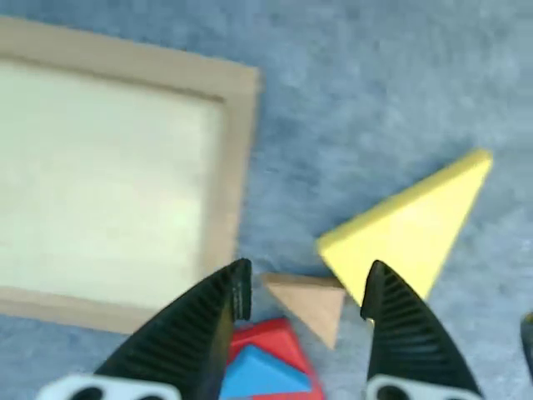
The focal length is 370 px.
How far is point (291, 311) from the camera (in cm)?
15.9
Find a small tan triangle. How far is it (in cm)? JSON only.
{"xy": [310, 304], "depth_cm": 15.7}
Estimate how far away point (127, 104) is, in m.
0.125
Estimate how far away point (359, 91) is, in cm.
12.4
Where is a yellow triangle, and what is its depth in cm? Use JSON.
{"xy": [408, 230], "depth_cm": 14.0}
